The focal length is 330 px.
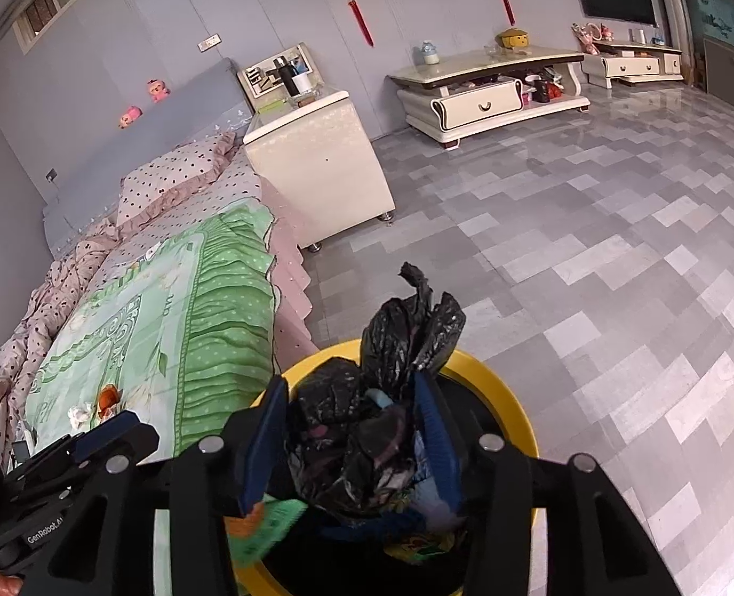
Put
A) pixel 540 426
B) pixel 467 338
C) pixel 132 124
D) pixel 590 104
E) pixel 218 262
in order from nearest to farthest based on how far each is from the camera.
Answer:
pixel 218 262 < pixel 540 426 < pixel 467 338 < pixel 132 124 < pixel 590 104

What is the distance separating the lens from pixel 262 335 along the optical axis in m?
0.51

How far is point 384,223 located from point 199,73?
1.72 metres

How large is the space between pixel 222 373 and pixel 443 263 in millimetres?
902

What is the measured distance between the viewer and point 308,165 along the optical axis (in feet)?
3.91

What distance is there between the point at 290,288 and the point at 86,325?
706mm

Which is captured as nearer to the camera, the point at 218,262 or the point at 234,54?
the point at 218,262

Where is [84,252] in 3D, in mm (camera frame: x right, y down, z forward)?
(-1641, -274, 1373)

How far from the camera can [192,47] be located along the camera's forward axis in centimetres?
149.1

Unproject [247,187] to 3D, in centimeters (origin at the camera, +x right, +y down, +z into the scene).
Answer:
(-42.1, -39.5, 107.0)

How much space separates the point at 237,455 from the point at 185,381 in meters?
0.40

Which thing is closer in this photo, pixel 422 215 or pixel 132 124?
pixel 422 215

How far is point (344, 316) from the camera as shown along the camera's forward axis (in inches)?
44.55

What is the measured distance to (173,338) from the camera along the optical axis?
0.48m

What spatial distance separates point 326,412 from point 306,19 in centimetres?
244.4

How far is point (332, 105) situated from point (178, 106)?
1.26 metres

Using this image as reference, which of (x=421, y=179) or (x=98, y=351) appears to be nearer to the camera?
(x=98, y=351)

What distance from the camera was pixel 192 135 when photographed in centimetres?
161.4

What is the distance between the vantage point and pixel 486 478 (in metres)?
0.07

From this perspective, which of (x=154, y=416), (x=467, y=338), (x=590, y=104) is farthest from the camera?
(x=590, y=104)

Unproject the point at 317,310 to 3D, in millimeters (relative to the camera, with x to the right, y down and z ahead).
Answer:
(-182, 46, 1204)

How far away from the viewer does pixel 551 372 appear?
0.74 metres

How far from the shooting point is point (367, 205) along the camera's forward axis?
136.5 centimetres
